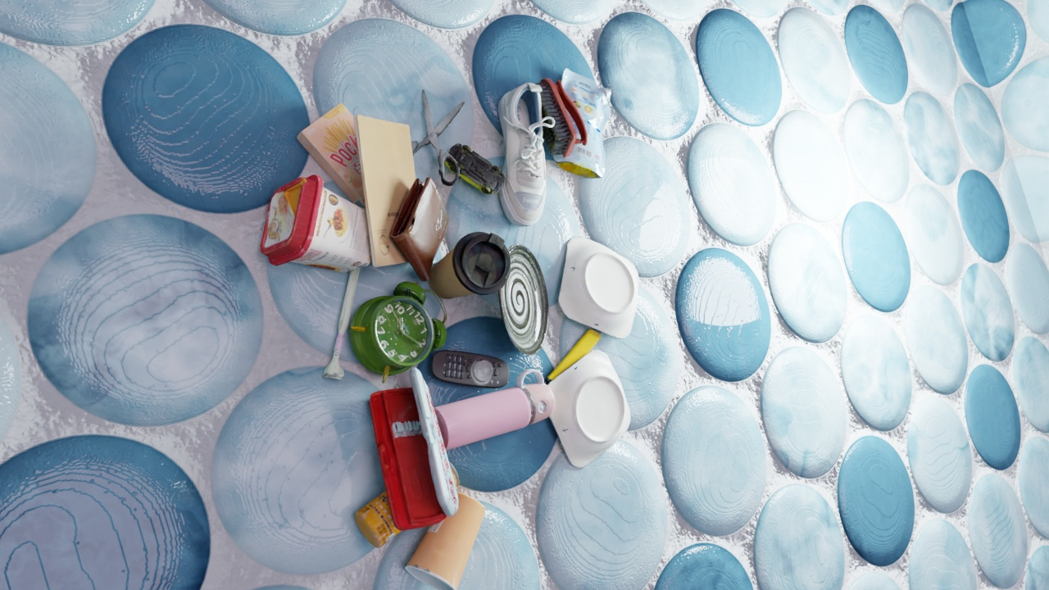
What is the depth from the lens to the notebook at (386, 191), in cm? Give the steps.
Opposite edges: (382, 119), (398, 264)
Real size across the view ≈ 21.1 cm
Size in the image = √((398 − 382)² + (264 − 119)²) = 146 px
Focal length ≈ 750 px
Depth = focal length × real size / size in the image = 750 × 21.1 / 146 = 108.4 cm
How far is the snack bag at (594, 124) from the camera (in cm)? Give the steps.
Opposite edges: (585, 76), (578, 175)
Real size across the view ≈ 18.0 cm
Size in the image = √((585 − 578)² + (175 − 76)²) = 99 px
Depth = focal length × real size / size in the image = 750 × 18.0 / 99 = 136.4 cm
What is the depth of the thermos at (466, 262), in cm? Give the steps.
Opposite edges: (431, 268), (509, 267)
Real size across the view ≈ 11.7 cm
Size in the image = √((509 − 431)² + (268 − 267)²) = 78 px
Depth = focal length × real size / size in the image = 750 × 11.7 / 78 = 112.5 cm
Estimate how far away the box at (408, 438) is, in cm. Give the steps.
Opposite edges: (411, 367), (449, 516)
Real size across the view ≈ 20.7 cm
Size in the image = √((449 − 411)² + (516 − 367)²) = 154 px
Depth = focal length × real size / size in the image = 750 × 20.7 / 154 = 100.8 cm
